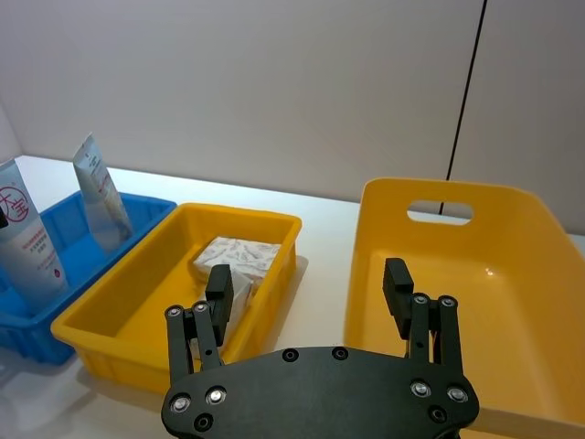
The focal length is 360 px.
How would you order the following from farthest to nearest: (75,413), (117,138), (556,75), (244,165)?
(117,138) → (244,165) → (556,75) → (75,413)

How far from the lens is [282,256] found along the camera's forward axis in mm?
392

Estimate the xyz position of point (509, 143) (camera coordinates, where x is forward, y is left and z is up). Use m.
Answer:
(0.472, -0.286, 0.100)

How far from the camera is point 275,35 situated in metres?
0.501

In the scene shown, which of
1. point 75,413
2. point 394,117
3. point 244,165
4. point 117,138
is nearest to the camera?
point 75,413

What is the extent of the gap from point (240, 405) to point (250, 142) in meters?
0.549

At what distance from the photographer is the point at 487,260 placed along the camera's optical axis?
46.0 cm

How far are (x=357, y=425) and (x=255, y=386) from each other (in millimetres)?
32

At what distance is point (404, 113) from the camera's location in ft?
1.640

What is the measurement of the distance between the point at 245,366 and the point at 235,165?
1.873 feet

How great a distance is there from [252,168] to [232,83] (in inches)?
5.94

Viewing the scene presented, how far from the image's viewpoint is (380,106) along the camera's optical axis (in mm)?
505

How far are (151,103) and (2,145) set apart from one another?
1.290 ft

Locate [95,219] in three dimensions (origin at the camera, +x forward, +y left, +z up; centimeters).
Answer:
(44.1, 24.5, -0.1)

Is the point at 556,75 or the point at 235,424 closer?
the point at 235,424

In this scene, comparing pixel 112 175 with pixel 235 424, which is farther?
pixel 112 175

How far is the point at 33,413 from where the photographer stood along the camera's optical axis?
1.060 feet

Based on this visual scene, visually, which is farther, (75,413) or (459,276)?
(459,276)

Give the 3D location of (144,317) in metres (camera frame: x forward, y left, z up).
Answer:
(0.406, 0.169, -0.112)

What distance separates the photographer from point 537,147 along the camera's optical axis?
0.464m

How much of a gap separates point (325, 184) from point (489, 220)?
265 mm

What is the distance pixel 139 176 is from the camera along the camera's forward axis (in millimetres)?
715

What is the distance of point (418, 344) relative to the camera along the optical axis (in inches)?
5.46
